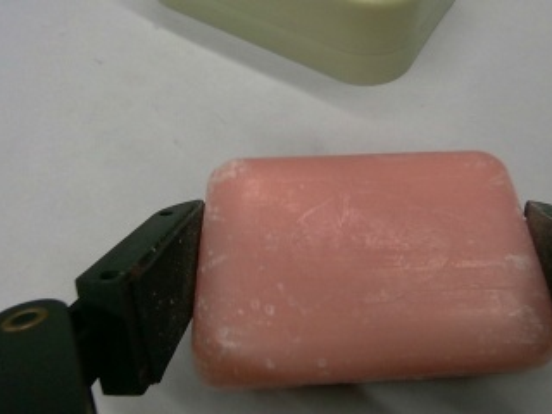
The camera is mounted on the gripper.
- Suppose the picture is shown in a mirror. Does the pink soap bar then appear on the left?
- Yes
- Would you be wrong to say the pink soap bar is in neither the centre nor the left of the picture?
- No
